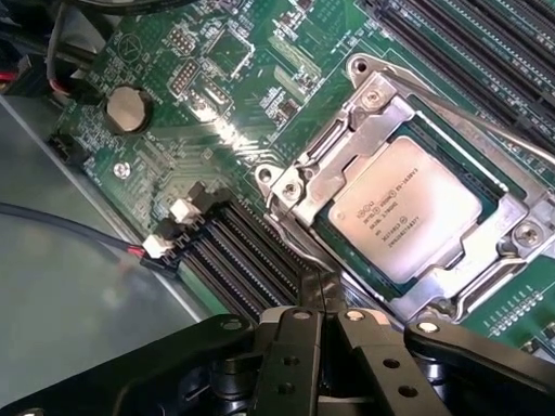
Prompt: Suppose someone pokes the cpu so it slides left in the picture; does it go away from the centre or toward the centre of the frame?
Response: toward the centre

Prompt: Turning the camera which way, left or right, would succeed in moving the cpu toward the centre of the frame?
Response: right

